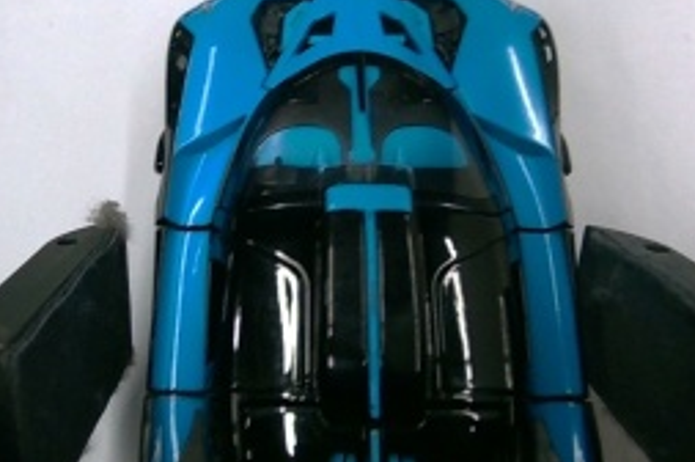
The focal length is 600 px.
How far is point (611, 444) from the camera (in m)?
0.087
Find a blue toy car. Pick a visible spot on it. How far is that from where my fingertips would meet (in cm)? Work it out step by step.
Where the fingertips would meet: at (337, 246), depth ≈ 11.2 cm
Blue toy car: at (369, 411), depth ≈ 6.4 cm
Forward = object depth - fingertip depth = 6.4 - 11.2 = -4.8 cm
Right of the fingertips ≈ 0.0 cm
Down from the fingertips ≈ 1.5 cm
Distance = √(forward² + right² + down²) = √((-4.8)² + 0.0² + 1.5²) = 5.0 cm
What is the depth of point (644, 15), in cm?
12.9
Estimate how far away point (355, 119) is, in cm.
9.6
